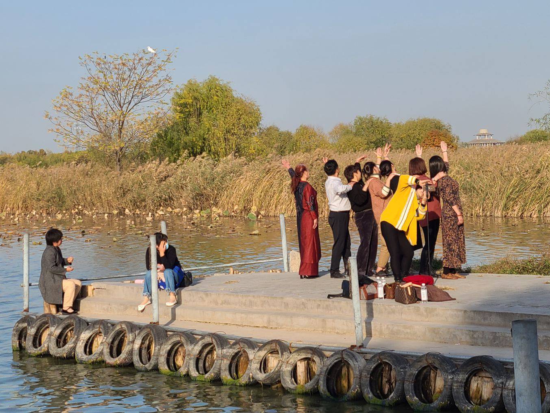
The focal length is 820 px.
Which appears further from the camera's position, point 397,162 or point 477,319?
point 397,162

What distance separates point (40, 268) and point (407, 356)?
50.4 feet

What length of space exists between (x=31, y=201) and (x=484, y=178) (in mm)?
23715

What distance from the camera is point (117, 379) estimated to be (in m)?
10.7

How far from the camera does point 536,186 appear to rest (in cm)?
3048

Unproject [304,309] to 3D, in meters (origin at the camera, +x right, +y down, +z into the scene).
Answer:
(0.40, 1.39, 11.06)

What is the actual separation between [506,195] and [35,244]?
17142 millimetres

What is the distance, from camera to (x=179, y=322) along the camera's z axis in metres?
11.9

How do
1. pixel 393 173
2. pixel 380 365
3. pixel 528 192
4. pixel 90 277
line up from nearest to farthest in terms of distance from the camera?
pixel 380 365 → pixel 393 173 → pixel 90 277 → pixel 528 192

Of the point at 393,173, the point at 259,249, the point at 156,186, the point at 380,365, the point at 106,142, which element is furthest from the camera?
the point at 106,142

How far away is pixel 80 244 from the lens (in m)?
27.4

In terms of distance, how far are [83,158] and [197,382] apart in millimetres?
46955

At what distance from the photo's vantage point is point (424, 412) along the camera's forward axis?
8.47 m

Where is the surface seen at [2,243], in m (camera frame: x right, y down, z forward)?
(-9.50, 1.28, 28.29)

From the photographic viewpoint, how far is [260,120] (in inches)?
2014

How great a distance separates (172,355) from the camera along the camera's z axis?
424 inches

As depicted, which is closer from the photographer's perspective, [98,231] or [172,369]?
[172,369]

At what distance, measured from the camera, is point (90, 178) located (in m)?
43.4

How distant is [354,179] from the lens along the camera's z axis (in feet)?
43.0

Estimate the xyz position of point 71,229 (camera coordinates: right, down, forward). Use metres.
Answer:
(-8.41, 0.94, 33.49)

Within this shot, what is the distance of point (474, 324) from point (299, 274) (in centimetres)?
436

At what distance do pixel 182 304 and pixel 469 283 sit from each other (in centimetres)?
430
